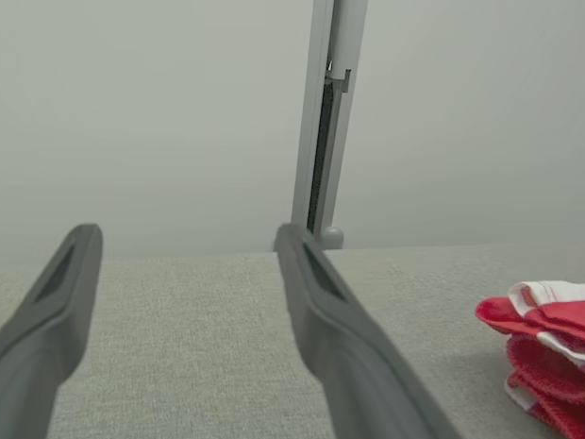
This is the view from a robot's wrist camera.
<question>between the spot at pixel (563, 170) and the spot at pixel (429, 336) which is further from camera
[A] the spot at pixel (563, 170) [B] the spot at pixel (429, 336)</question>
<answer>[A]</answer>
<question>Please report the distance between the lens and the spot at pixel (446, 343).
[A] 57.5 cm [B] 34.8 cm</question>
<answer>[B]</answer>
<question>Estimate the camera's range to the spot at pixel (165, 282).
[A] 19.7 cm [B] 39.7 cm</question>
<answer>[B]</answer>
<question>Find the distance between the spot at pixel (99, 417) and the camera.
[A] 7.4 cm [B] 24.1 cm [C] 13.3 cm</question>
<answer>[B]</answer>
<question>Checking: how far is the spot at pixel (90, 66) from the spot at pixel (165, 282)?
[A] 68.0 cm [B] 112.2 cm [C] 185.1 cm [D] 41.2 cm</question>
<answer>[D]</answer>
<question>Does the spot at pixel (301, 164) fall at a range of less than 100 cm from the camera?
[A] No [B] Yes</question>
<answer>[B]</answer>
